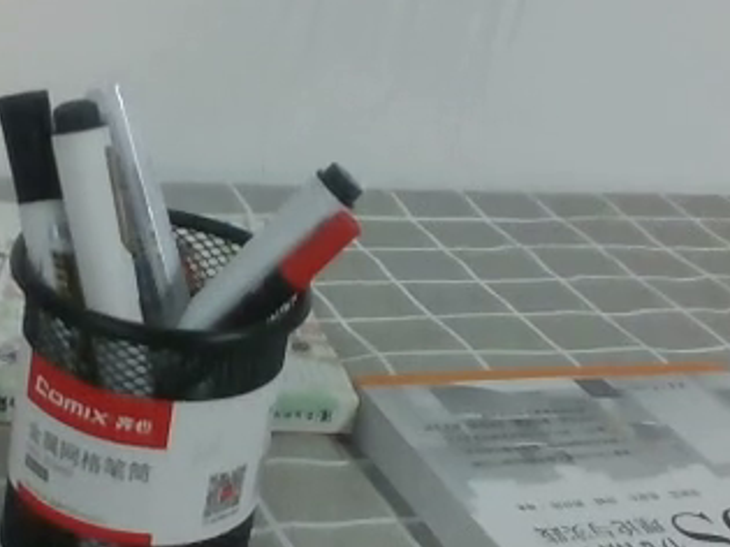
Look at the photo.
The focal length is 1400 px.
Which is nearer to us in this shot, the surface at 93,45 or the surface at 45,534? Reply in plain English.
The surface at 45,534 is closer to the camera.
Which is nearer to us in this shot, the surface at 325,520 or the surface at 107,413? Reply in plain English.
The surface at 107,413 is closer to the camera.
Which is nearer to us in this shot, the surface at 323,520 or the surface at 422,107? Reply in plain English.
The surface at 323,520 is closer to the camera.
